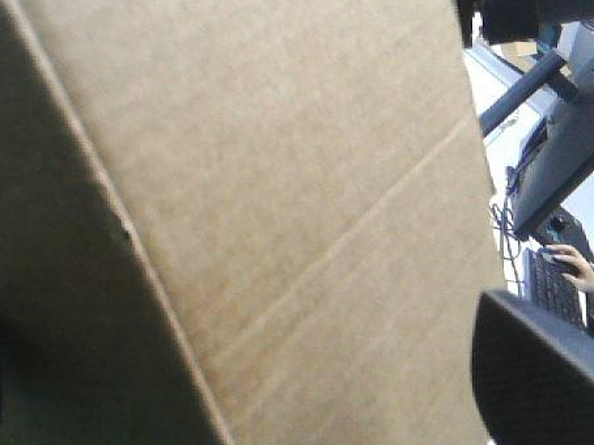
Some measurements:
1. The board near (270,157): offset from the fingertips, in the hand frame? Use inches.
right by 0.3 inches, up by 1.3 inches and forward by 0.6 inches
